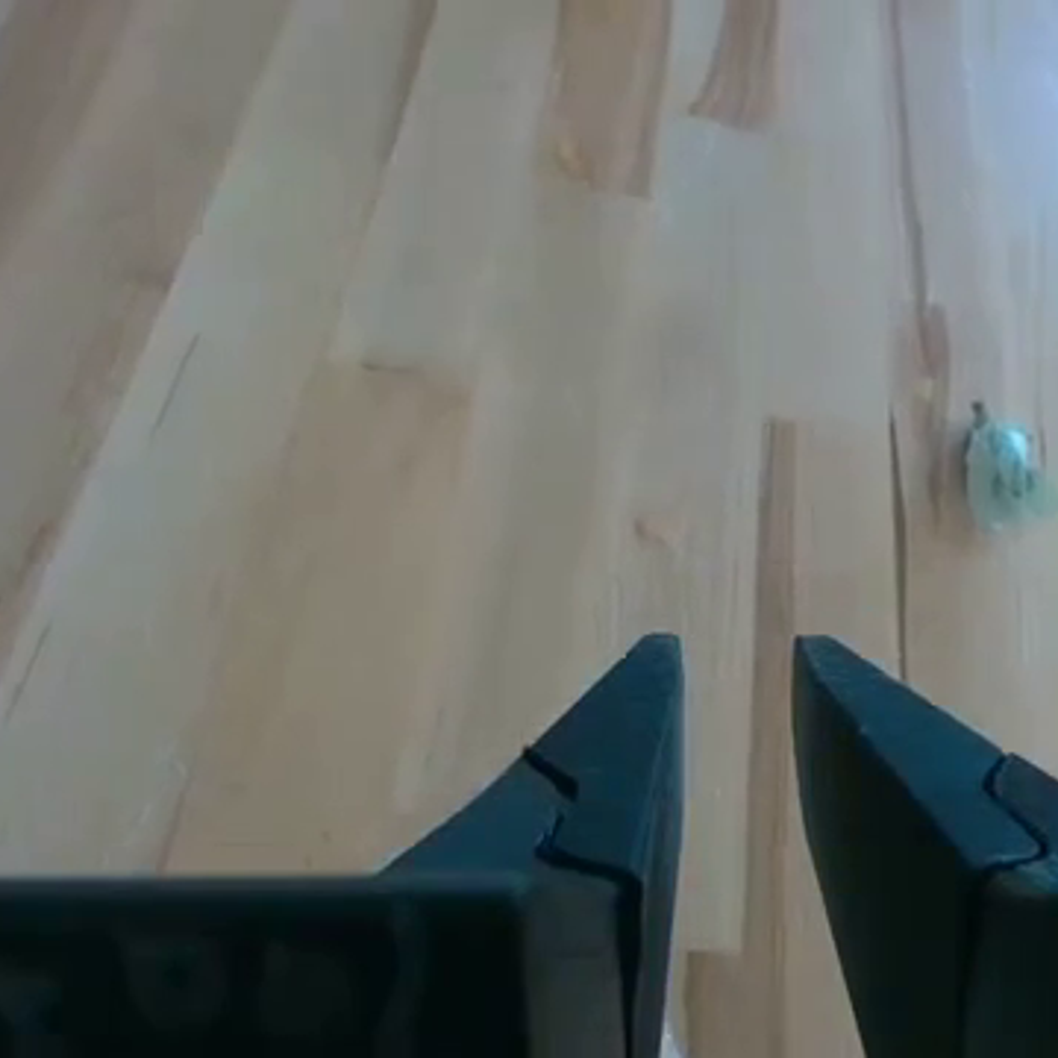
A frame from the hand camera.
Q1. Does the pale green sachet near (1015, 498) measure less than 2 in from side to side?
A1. Yes.

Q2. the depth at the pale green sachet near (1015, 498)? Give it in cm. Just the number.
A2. 29.6

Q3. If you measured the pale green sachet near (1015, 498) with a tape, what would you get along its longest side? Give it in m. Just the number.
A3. 0.035

